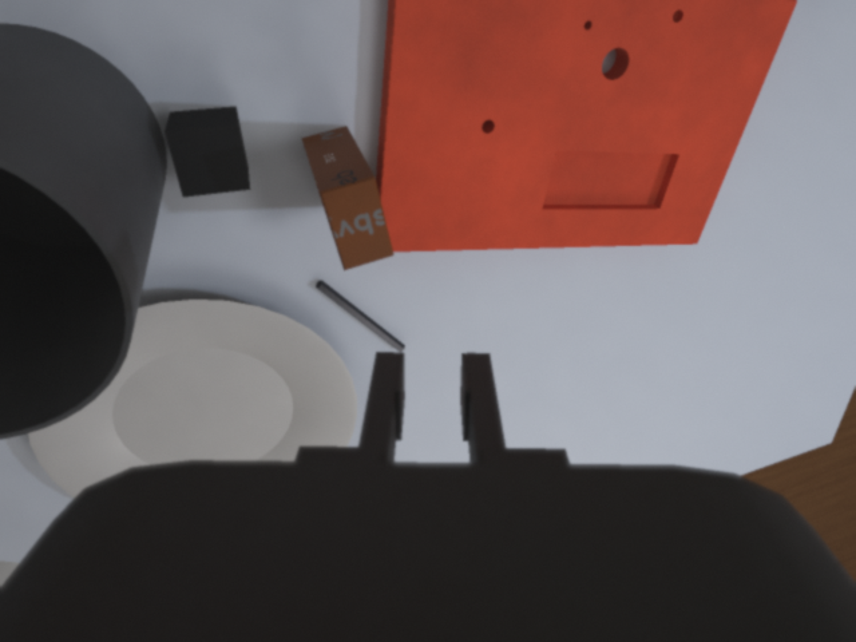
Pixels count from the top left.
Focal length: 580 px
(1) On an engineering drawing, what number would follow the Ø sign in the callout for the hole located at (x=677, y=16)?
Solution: 0.006 meters
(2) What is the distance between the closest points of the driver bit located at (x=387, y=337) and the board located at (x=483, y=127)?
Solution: 0.035 meters
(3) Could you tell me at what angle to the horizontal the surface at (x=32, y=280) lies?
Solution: 90°
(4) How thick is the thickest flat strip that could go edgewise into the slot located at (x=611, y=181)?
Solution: 0.034 meters
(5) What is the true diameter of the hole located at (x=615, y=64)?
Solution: 0.015 meters
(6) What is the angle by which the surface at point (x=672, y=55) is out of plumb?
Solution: 90°
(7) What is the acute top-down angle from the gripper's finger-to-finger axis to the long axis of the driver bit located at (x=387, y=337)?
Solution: 50°
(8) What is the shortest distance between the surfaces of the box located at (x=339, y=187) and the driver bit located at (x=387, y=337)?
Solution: 0.043 meters
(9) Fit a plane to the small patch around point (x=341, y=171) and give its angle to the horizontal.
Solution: 90°
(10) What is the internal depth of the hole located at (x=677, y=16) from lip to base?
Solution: 0.004 meters
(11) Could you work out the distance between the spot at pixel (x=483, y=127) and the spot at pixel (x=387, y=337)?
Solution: 0.136 meters
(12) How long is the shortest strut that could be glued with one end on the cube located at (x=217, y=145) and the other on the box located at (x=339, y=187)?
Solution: 0.027 meters
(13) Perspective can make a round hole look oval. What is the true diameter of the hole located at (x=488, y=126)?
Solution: 0.007 meters
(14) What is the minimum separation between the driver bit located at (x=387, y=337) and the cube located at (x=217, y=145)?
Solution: 0.074 meters
